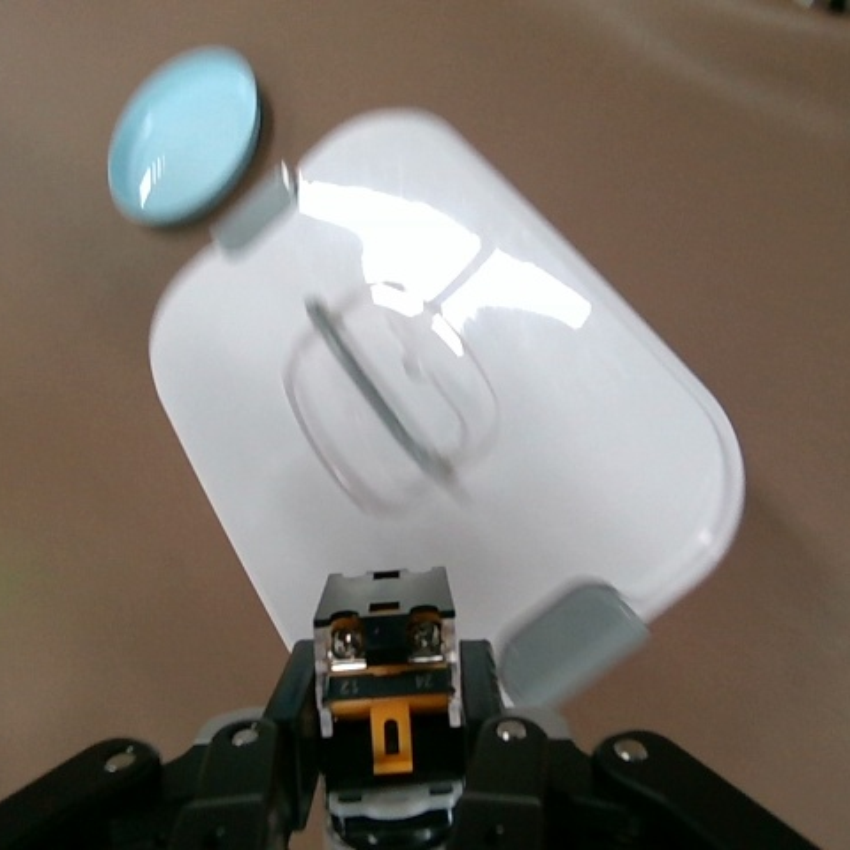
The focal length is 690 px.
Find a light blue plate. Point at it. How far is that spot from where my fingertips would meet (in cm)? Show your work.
Where the fingertips would meet: pixel (393, 677), depth ~ 16.4 cm
Light blue plate: pixel (183, 142), depth ~ 67.0 cm
Ahead = object depth - fingertip depth = 67.0 - 16.4 = 50.6 cm
Right of the fingertips ~ -24.0 cm
Down from the fingertips ~ -34.0 cm
Straight-line distance = sqrt(ahead**2 + right**2 + down**2) = sqrt(50.6**2 + (-24.0)**2 + (-34.0)**2) = 65.5 cm
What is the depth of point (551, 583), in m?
0.30
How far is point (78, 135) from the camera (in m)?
0.76
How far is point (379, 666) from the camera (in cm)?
12.5
